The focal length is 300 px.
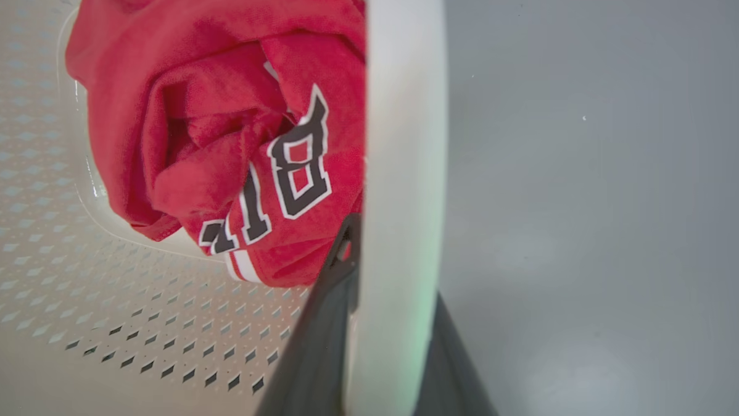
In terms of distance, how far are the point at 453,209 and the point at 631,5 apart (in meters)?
0.227

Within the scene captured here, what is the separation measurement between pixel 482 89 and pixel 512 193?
10.4cm

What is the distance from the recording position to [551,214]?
0.299m

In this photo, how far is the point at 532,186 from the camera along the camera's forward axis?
0.969ft

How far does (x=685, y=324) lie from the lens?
0.999ft

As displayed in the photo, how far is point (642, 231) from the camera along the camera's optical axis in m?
0.288

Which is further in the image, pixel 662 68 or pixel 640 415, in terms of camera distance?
pixel 640 415

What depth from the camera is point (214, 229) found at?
15.4 cm

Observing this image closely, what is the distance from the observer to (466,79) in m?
0.280

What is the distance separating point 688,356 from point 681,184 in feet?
0.643

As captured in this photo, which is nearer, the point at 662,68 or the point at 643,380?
the point at 662,68

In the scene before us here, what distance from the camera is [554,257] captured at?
31.1 cm

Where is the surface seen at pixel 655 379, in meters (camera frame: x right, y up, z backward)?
(0.320, -0.193, -0.327)

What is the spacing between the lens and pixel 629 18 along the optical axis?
24.2 cm

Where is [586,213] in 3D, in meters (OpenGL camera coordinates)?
(0.210, -0.005, -0.293)

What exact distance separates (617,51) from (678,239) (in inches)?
7.43

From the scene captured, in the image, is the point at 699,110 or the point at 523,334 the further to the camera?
the point at 523,334

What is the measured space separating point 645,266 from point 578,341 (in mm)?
105

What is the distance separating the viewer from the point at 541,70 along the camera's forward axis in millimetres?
266

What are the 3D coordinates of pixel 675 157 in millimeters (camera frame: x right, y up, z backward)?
(276, 45, -265)

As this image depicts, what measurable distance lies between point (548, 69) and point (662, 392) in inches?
15.00
